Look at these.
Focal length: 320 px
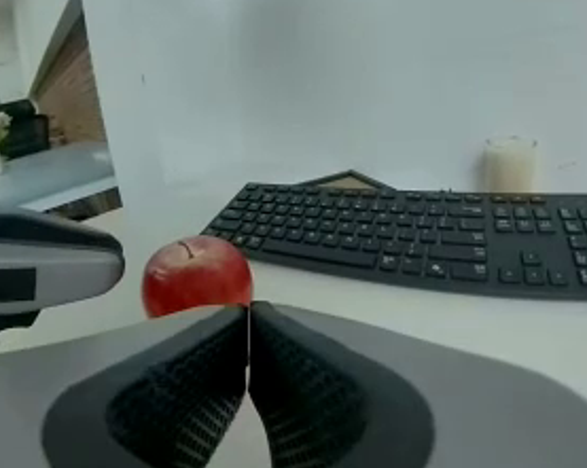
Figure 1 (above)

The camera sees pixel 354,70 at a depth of 43.5 centimetres.
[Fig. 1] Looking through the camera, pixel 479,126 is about 36.0 centimetres away.
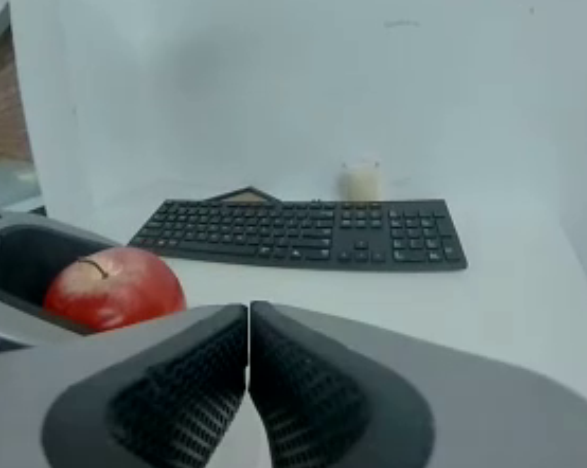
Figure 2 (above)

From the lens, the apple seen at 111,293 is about 14.6 centimetres away.
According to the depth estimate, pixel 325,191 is 57.5 centimetres from the camera.
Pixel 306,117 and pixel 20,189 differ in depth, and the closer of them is pixel 306,117.
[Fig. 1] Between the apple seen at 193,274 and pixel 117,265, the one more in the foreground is pixel 117,265.
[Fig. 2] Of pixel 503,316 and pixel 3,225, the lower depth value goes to pixel 3,225.
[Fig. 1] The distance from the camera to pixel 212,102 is 60.9 centimetres.
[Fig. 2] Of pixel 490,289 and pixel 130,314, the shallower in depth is pixel 130,314.
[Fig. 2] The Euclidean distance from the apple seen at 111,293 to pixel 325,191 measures 46.6 centimetres.
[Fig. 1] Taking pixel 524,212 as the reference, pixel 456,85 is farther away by 7.2 centimetres.
